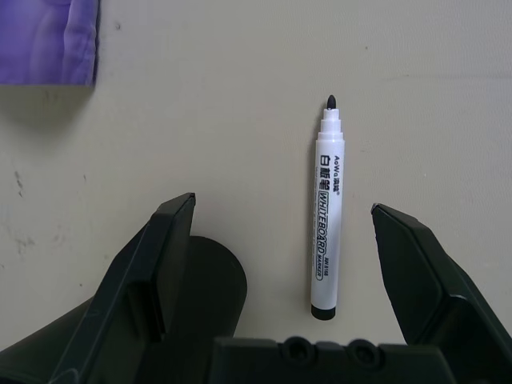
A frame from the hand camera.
[request] Before I pick it up, is the marker near [330, 162] wider than 1 inch?
[reply] no
[request] What does the marker near [330, 162] measure lengthwise? A rough figure will do. Write numbers in words.
[reply] five inches
